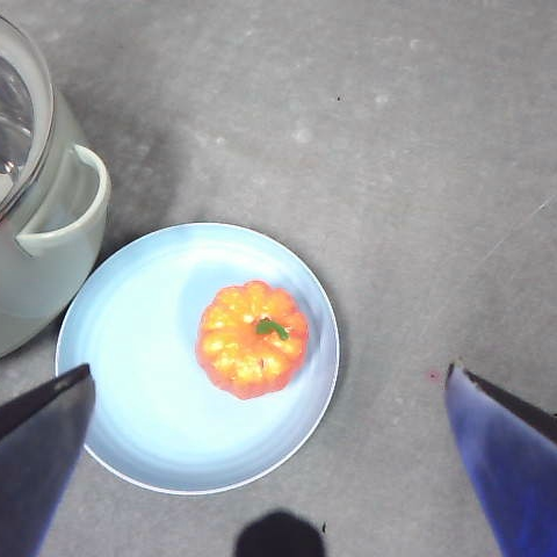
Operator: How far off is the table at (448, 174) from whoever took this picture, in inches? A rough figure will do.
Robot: 19 inches.
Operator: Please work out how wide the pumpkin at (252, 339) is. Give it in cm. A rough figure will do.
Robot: 8 centimeters.
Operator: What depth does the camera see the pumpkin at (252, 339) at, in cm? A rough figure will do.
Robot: 35 centimeters.
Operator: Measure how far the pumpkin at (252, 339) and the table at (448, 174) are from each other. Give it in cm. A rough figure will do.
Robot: 25 centimeters.
